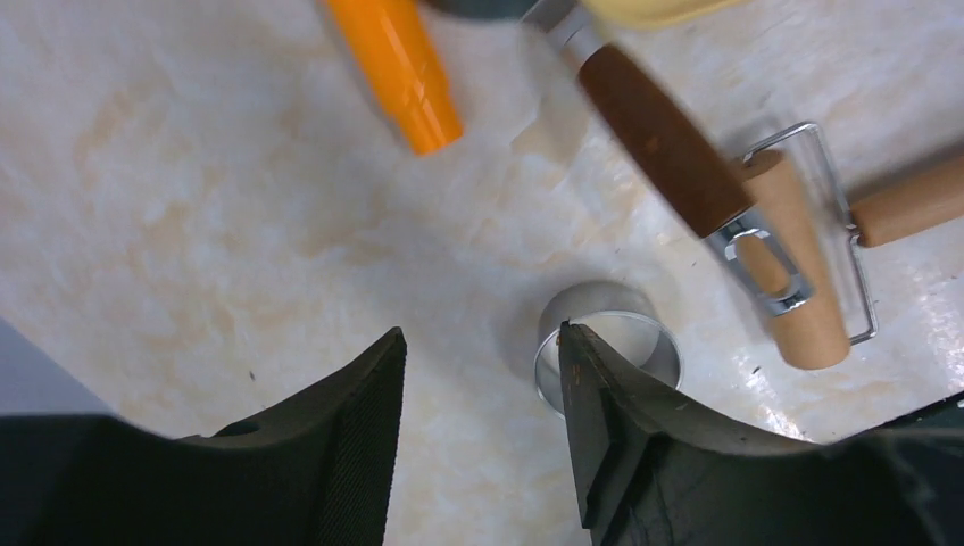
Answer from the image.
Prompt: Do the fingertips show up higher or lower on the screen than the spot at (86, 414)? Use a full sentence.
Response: In the 2D image, the fingertips appear higher than the spot at (86, 414).

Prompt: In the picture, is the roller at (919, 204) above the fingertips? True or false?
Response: True.

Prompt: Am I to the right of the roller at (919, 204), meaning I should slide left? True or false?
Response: false

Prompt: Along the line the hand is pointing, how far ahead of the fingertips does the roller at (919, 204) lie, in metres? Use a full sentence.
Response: Counting only the direction the gripper points, the roller at (919, 204) is ahead of the jaw tips by 0.075 m.

